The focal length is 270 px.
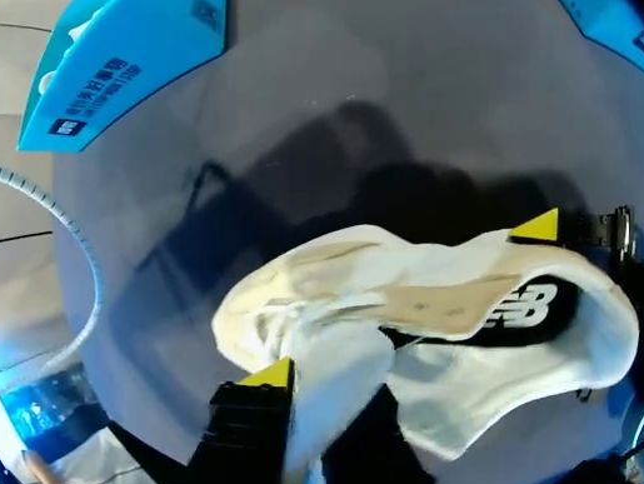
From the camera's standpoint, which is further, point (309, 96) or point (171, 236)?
point (171, 236)

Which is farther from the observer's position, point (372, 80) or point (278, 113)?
point (278, 113)

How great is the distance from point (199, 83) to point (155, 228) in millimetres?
171

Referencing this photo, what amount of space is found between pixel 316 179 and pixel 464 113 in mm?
131

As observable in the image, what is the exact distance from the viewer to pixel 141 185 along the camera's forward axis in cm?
26.1

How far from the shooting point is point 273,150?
0.21m

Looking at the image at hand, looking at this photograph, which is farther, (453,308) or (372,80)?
(372,80)

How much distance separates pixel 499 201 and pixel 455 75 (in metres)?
0.11

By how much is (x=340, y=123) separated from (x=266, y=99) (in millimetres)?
72

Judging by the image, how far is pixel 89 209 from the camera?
309mm

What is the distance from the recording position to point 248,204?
8.78 inches

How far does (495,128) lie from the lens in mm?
160

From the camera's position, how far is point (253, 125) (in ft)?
0.70

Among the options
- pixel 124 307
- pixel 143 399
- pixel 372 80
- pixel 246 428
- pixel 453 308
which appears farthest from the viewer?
pixel 143 399

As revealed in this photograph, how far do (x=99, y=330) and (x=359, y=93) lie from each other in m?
0.56

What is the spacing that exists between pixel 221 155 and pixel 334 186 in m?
0.11

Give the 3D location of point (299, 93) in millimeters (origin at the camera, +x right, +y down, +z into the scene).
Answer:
(-17, -126, 199)

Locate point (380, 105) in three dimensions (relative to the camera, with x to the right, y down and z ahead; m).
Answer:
(0.047, -0.106, 0.183)

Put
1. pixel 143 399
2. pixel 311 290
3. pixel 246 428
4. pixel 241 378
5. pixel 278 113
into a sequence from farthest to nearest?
1. pixel 143 399
2. pixel 241 378
3. pixel 278 113
4. pixel 311 290
5. pixel 246 428

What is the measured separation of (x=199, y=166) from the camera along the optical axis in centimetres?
23.3

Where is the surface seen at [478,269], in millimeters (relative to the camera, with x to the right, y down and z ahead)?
(70, 11, 103)

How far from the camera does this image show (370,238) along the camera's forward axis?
18.0cm

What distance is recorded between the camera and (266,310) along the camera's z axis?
0.501 feet
